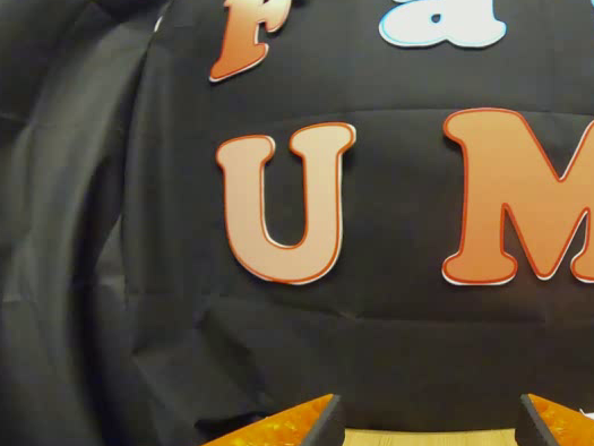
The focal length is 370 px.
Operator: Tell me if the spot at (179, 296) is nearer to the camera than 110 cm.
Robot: yep
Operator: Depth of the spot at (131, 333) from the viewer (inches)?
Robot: 25.2 in
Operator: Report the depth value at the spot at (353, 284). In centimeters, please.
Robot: 60.0 cm
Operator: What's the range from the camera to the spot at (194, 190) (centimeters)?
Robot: 73.7 cm
